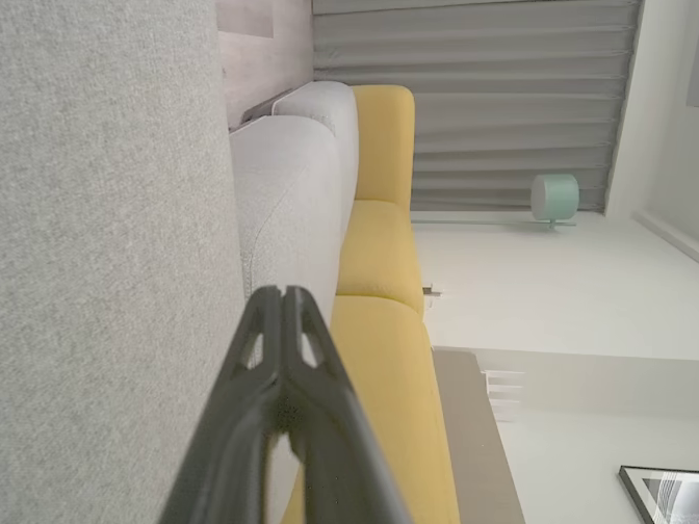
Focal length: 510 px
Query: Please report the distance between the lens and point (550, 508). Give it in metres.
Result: 1.720 m
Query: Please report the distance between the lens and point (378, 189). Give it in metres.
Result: 2.887 m
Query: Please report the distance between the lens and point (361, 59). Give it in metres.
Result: 3.498 m
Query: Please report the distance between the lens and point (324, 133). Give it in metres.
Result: 1.479 m
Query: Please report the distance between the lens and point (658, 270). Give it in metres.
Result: 2.964 m
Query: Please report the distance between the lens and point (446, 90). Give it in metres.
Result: 3.567 m
